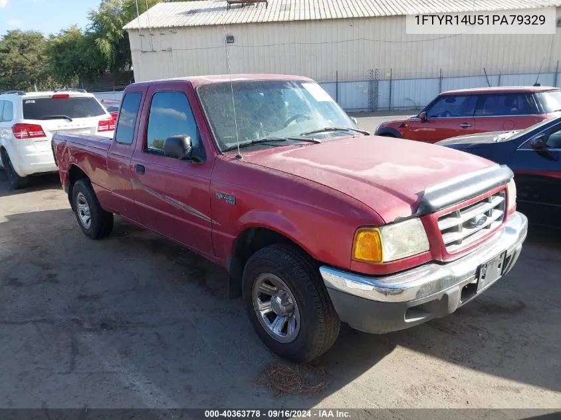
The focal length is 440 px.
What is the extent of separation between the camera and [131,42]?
93.3 feet

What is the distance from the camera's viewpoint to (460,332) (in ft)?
11.2

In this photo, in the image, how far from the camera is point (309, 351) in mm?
2892

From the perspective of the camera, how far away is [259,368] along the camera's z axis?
309 centimetres

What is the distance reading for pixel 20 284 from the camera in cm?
464

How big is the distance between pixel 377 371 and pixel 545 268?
2.52m

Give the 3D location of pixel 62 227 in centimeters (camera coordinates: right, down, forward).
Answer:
(-321, 25, 650)

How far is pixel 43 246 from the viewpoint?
5725mm

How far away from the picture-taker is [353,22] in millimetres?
27230

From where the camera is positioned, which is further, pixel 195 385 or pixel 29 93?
pixel 29 93

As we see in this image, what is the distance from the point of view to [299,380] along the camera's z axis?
9.66ft

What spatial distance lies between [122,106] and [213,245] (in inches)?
84.3

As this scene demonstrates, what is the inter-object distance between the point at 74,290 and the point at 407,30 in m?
27.4

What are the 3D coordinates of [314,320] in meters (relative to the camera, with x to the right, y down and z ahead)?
(0.22, 0.69, 2.77)

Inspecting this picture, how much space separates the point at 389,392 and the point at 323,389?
42cm

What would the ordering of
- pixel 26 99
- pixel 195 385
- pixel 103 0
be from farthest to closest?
pixel 103 0, pixel 26 99, pixel 195 385

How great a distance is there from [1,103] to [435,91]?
23.4m

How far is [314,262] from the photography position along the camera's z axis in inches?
112

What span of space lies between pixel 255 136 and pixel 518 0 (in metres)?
32.2

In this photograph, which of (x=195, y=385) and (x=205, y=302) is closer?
(x=195, y=385)

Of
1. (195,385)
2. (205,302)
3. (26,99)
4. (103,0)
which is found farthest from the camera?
(103,0)

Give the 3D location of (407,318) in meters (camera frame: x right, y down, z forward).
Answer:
(0.75, 0.64, 2.59)

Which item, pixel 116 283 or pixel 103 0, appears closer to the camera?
pixel 116 283
